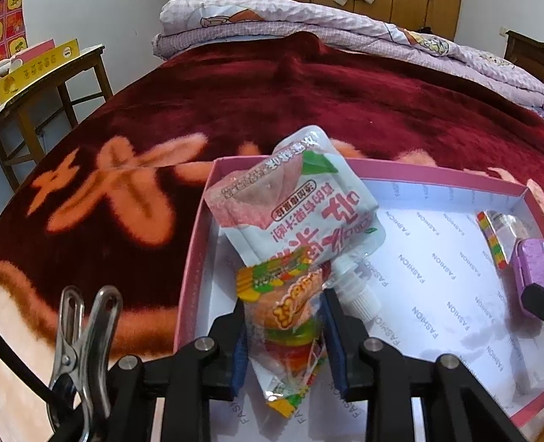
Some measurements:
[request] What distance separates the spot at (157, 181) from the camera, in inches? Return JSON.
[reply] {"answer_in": 7.1}
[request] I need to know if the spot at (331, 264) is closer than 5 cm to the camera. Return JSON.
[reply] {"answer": false}
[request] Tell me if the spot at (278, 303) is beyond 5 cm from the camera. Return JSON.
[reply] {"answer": true}
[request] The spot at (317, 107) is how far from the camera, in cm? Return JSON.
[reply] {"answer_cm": 28.6}
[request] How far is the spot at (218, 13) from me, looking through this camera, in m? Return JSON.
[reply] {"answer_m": 0.645}
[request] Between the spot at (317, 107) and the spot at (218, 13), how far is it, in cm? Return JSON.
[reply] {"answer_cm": 71.3}
